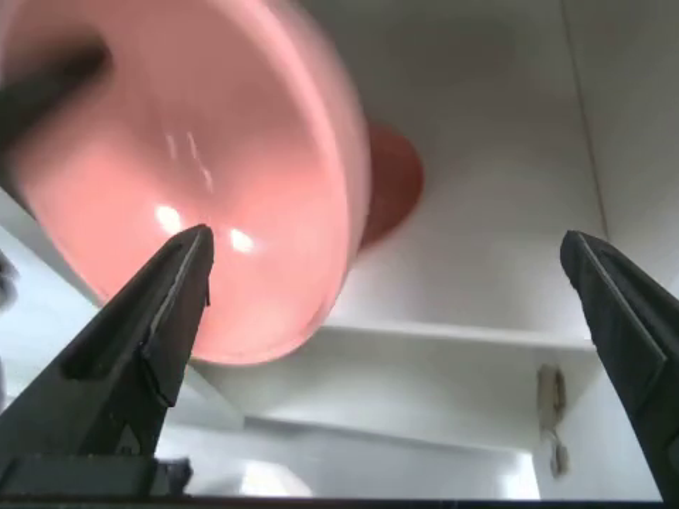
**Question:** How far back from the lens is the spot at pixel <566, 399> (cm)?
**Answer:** 39.8 centimeters

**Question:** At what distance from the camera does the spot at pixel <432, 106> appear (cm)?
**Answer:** 46.2 centimeters

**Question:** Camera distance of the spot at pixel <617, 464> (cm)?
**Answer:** 29.4 centimeters

